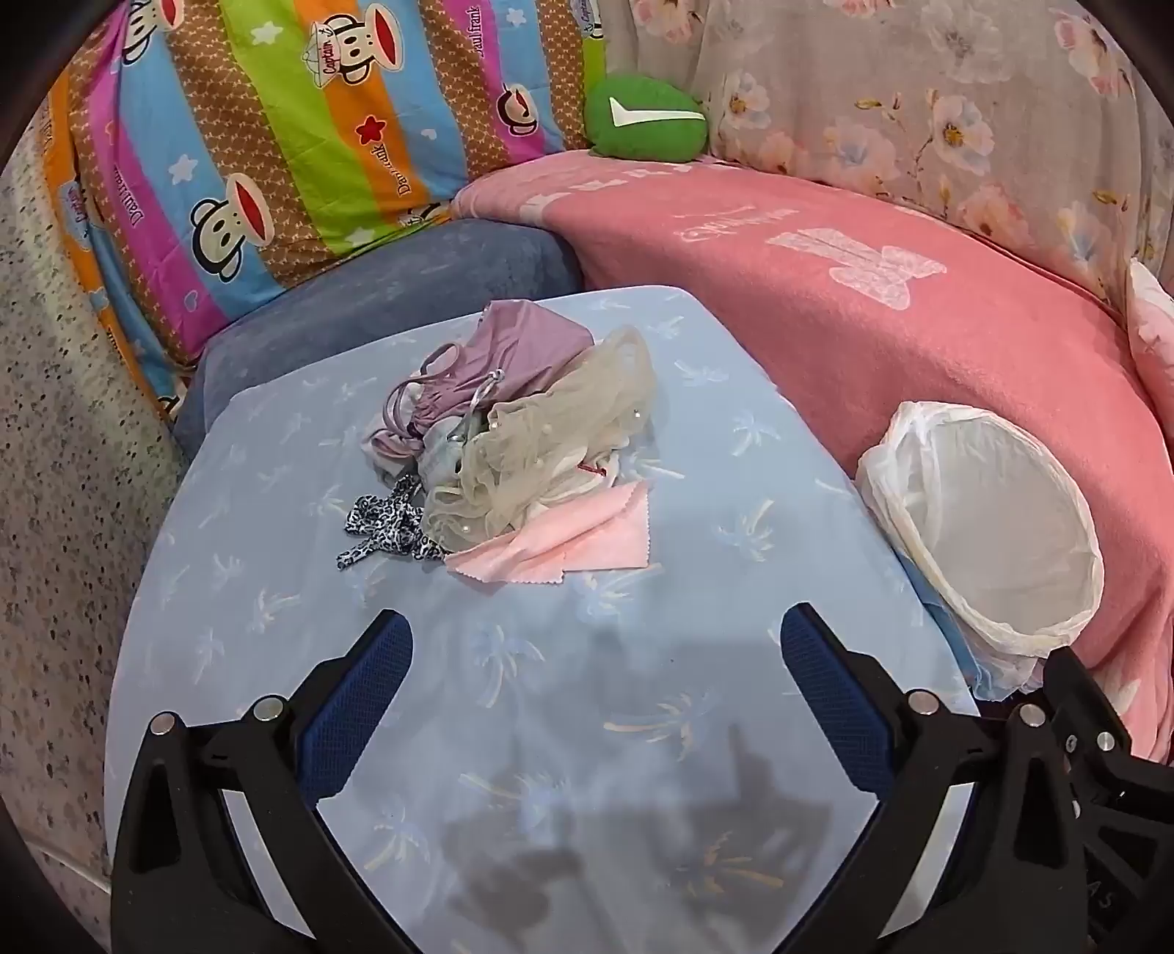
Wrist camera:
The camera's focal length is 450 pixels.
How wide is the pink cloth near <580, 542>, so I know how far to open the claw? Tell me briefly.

roughly 1.7in

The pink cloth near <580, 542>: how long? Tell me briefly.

Somewhere around 5.0in.

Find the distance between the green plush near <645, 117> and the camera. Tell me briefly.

Roughly 37.5in from the viewpoint.

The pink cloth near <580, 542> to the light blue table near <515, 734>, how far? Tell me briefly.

It comes to 4.8in.

